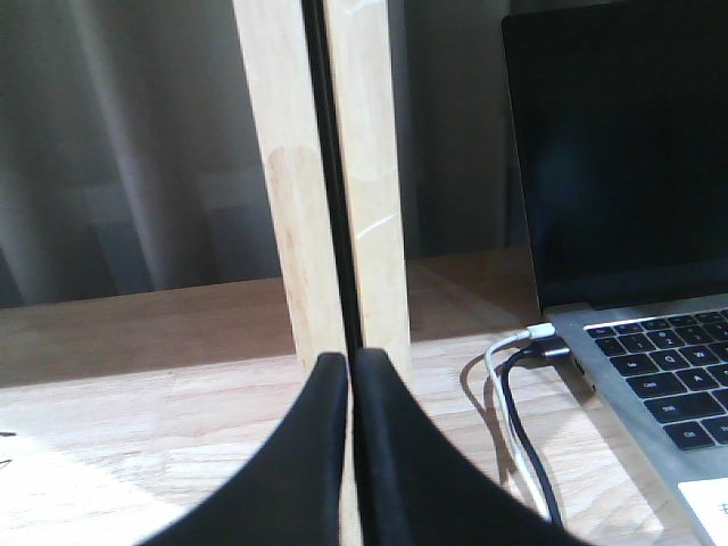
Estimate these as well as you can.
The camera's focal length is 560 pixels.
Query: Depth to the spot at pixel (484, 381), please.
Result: About 14.1 inches from the camera.
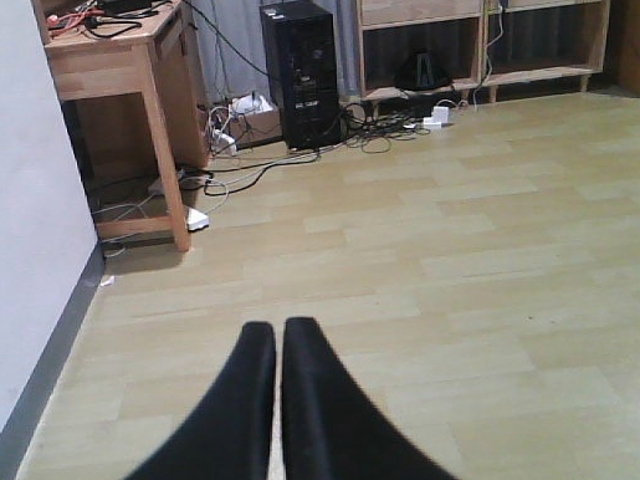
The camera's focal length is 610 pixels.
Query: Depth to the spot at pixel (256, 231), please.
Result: About 84.3 inches from the camera.
